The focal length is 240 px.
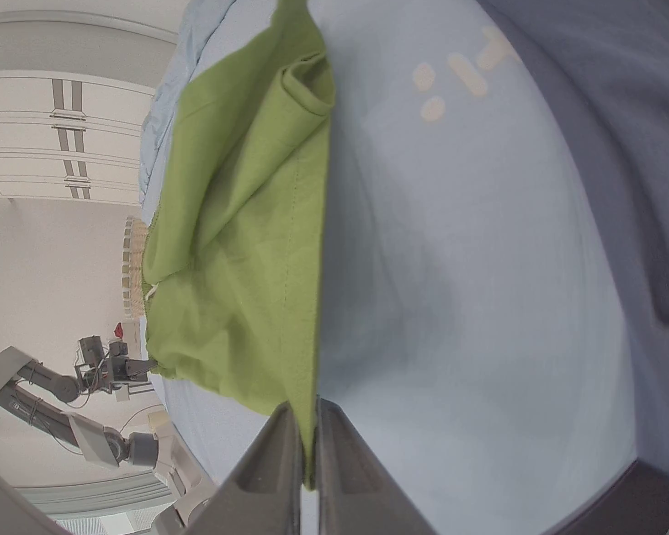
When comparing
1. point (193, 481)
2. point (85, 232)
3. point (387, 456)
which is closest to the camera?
point (387, 456)

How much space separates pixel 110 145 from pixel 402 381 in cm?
202.8

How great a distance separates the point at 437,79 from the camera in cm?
8.1

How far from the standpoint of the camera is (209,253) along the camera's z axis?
0.178m

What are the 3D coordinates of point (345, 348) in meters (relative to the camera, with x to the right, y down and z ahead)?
(0.006, 0.038, 0.108)

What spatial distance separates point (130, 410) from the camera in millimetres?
2179

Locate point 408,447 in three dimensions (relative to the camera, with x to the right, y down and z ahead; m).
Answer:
(0.033, 0.074, 0.082)

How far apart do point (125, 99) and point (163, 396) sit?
1511 mm

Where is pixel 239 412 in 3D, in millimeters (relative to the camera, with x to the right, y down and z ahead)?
(-83, 131, 180)

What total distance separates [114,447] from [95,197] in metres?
2.415

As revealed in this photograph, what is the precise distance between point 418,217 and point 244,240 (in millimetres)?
107

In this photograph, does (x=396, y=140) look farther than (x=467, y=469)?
Yes

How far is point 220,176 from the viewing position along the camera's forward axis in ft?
0.446

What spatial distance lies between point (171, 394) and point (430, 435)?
1.741ft

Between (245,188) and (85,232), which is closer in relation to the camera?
(245,188)

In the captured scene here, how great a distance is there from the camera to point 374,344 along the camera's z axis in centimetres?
9.8

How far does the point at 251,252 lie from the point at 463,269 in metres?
0.115

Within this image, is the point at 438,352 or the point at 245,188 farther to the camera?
the point at 245,188

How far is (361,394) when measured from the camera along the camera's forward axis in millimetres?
100

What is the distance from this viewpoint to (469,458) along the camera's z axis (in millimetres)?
66

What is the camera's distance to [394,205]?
95mm

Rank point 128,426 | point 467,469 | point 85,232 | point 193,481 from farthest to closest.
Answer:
1. point 128,426
2. point 85,232
3. point 193,481
4. point 467,469

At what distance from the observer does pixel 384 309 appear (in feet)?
0.315
